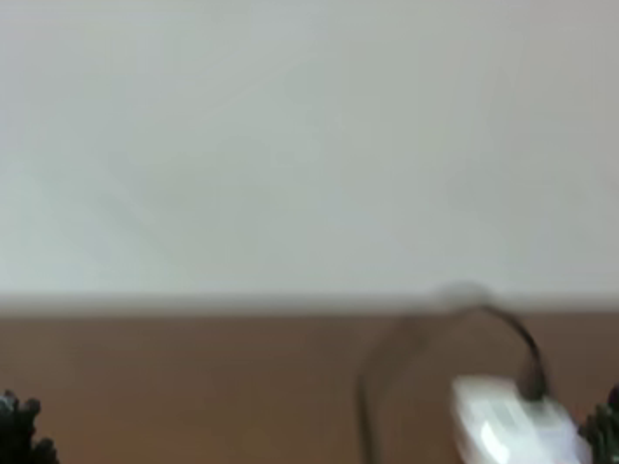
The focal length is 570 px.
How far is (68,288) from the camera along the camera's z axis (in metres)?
0.654

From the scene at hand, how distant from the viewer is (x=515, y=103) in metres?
0.589

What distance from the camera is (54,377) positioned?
50.0cm

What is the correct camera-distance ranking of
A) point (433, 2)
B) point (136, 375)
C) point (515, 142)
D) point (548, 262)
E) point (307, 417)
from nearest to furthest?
point (307, 417), point (136, 375), point (433, 2), point (515, 142), point (548, 262)

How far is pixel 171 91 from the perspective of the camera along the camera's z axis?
58.5cm

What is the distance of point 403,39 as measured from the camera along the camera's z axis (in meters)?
0.570

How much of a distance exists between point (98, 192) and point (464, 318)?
0.417 meters

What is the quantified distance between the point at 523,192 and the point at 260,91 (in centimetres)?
30.4

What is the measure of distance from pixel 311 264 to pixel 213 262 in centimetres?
11.1

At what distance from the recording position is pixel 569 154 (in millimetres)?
606

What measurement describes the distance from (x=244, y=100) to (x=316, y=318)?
240 millimetres

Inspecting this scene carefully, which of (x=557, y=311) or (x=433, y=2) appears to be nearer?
(x=433, y=2)

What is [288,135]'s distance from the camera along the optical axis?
23.61 inches

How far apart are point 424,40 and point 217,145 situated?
23.8 centimetres

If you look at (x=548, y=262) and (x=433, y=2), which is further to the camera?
(x=548, y=262)

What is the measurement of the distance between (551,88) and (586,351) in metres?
0.266

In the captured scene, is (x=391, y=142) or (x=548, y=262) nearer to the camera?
(x=391, y=142)

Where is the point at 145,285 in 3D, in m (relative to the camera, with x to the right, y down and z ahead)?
(-0.190, 0.062, 0.653)

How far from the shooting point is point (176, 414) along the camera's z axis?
449 mm

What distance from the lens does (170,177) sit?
612mm

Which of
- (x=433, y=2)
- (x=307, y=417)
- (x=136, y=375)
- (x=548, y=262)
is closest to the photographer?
(x=307, y=417)

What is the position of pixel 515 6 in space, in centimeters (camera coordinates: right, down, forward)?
(20.3, -22.2, 56.0)

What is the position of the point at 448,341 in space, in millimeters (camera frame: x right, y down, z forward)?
(136, 107, 553)
